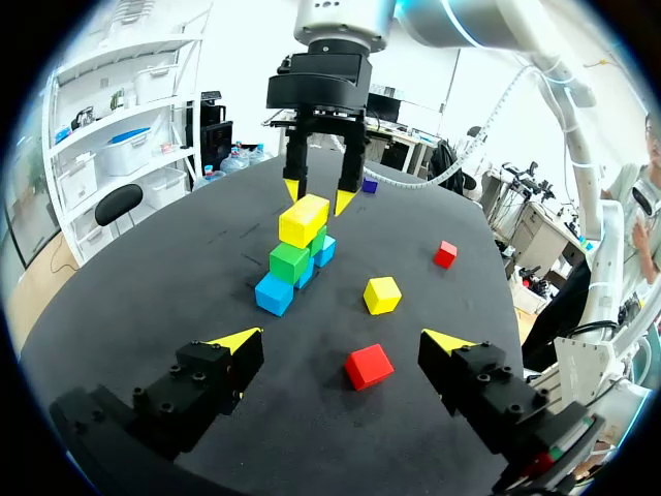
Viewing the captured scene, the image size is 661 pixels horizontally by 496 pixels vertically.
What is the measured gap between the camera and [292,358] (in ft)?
0.61

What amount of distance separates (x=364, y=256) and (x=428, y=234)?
0.18 meters

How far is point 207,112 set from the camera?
52.57 inches

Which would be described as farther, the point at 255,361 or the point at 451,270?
the point at 451,270

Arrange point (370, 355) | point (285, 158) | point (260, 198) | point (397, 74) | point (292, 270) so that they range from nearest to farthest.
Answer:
point (370, 355) → point (292, 270) → point (260, 198) → point (285, 158) → point (397, 74)

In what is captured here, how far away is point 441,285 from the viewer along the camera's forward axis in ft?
1.00

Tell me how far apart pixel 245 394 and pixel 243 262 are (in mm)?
170

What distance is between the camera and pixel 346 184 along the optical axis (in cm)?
22.7

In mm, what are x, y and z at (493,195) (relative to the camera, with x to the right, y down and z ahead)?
(1852, -690, 2105)

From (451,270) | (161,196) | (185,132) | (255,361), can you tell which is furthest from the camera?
(185,132)

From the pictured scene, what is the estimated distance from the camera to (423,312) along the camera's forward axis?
25.9 cm

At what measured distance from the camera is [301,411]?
0.485 feet

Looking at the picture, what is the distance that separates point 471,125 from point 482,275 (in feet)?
9.67

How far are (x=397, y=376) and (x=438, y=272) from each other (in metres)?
0.20

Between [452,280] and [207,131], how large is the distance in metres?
1.85

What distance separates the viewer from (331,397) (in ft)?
0.54

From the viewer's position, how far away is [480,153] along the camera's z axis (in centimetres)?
161.5

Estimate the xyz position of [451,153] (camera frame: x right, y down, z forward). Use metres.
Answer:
(0.689, -0.615, 1.121)

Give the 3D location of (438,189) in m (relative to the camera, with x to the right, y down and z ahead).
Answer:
(0.336, -0.217, 0.673)

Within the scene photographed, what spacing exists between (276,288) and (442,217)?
44.8 cm

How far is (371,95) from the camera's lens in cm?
235.6

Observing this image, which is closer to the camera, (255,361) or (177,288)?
(255,361)

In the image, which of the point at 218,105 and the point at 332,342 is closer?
the point at 332,342
